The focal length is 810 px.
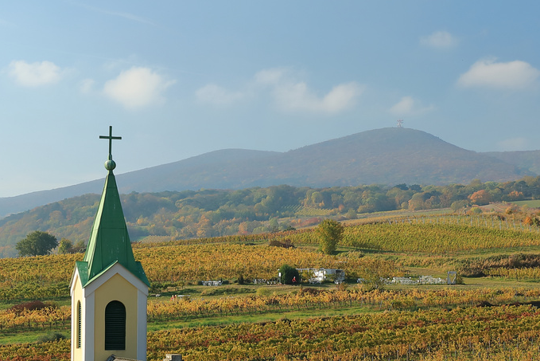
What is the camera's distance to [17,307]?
3042 inches

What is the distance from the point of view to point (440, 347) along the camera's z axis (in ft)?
170

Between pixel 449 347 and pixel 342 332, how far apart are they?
31.7 ft

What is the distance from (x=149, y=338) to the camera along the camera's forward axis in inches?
2298

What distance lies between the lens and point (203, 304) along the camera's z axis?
76.6 m

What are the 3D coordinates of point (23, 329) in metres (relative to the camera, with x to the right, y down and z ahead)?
(-21.10, 12.79, 67.86)

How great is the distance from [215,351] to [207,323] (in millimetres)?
14812

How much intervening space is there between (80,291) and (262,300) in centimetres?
5849

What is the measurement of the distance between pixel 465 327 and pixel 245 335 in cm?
1584

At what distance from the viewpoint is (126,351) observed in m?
19.4

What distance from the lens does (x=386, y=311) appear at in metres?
69.8

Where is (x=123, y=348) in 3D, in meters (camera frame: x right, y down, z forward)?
(-3.58, 4.12, 19.40)

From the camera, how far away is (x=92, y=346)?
19.1 metres

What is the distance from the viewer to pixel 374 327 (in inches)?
2376

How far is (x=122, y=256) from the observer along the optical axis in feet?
64.1

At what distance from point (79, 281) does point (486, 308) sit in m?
54.1

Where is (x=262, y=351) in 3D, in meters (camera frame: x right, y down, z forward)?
(-0.48, 11.21, 52.27)
